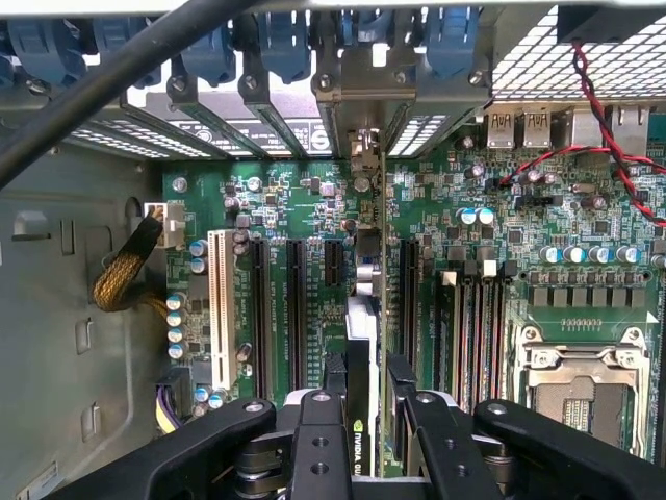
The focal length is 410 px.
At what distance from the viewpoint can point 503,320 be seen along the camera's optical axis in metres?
0.22

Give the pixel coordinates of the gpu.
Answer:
(363,324)

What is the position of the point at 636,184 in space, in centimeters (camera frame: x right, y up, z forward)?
(16.1, 3.7, 21.5)

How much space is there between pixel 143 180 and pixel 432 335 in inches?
7.00

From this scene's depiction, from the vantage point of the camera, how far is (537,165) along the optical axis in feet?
0.69

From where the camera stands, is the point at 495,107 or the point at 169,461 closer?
the point at 169,461

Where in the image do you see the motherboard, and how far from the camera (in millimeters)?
(282, 199), 222 millimeters

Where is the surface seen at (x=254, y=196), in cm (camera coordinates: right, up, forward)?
(-4.2, 3.2, 22.3)

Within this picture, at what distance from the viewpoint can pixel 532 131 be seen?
200 millimetres

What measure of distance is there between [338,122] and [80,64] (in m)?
0.07

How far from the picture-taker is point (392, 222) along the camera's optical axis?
0.726 ft

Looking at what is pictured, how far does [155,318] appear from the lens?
22.9cm

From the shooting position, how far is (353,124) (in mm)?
139

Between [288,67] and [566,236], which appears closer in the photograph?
[288,67]

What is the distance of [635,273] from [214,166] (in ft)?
0.77

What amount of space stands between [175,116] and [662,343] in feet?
0.87

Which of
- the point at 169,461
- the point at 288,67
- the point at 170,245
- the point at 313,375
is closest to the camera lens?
the point at 169,461

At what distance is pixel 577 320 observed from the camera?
0.22 meters

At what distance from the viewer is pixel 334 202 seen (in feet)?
0.73
